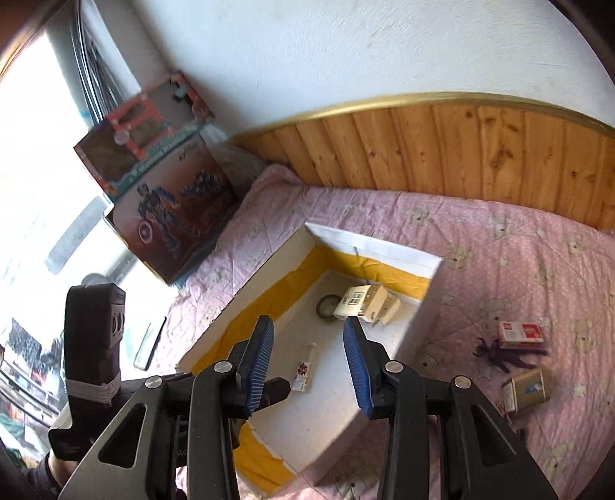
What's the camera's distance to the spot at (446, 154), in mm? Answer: 385 millimetres
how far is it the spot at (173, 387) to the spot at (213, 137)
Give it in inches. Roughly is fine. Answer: 37 inches
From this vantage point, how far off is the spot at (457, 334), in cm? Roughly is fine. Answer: 27 centimetres
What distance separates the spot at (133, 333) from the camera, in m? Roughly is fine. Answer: 0.61 metres
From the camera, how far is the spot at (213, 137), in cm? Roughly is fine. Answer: 78 centimetres
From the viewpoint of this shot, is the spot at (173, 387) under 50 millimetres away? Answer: no
